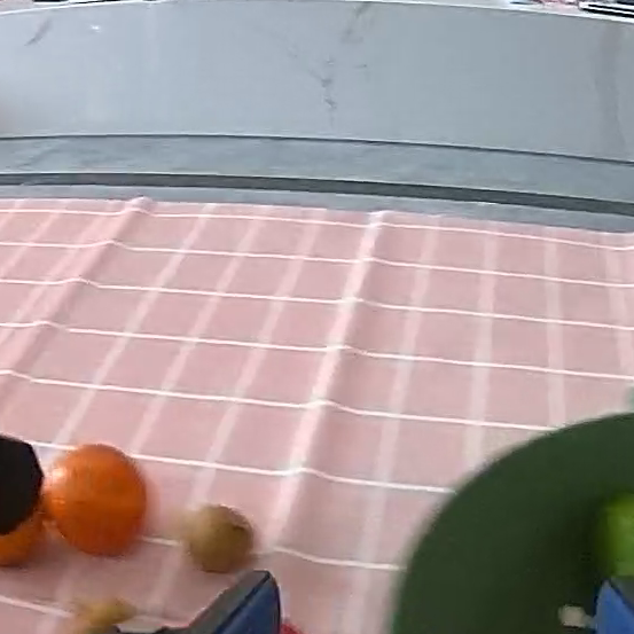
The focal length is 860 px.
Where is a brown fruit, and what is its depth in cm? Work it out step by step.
Position in the image: (216, 538)
Endpoints: (182, 538), (255, 538)
Apparent span = 255 - 182 = 73 px
Actual span ≈ 2.7 cm
Distance from the camera = focal length · actual span / apparent span = 860 · 2.7 / 73 = 31.8 cm
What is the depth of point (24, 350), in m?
0.419
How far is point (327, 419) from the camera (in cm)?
38.9
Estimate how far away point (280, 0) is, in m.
1.505
